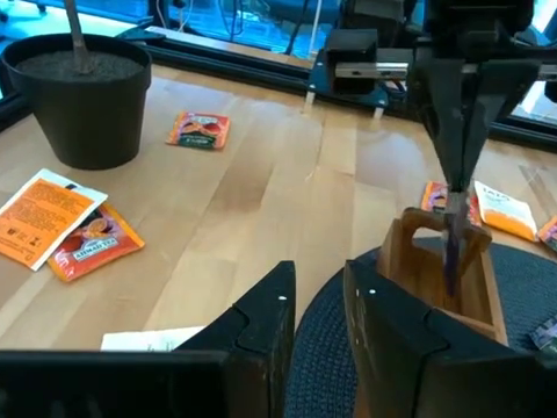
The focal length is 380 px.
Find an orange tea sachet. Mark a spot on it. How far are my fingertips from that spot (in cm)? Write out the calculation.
Where the fingertips would meet: pixel (322, 278), depth ≈ 11.0 cm
Orange tea sachet: pixel (102, 239), depth ≈ 30.1 cm
Ahead = object depth - fingertip depth = 30.1 - 11.0 = 19.1 cm
Right of the fingertips ≈ -15.9 cm
Down from the fingertips ≈ 0.3 cm
Total distance = √(ahead² + right² + down²) = √(19.1² + (-15.9)² + 0.3²) = 24.9 cm
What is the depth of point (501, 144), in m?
0.57
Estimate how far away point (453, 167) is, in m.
0.22
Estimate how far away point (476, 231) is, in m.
0.29
